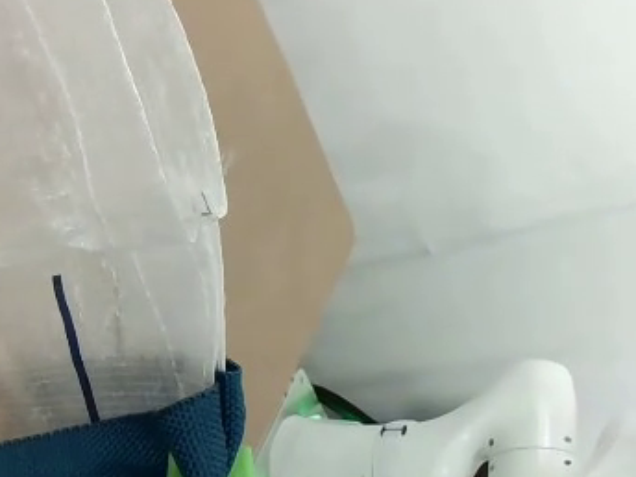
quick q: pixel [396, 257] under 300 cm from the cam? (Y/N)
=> Y.
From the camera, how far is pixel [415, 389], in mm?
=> Around 1581 mm.
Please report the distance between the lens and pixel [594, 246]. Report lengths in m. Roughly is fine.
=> Around 1.20 m.
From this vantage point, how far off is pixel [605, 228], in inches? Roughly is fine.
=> Around 46 in.
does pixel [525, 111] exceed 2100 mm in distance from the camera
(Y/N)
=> N.
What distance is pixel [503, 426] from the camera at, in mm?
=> Around 709 mm.
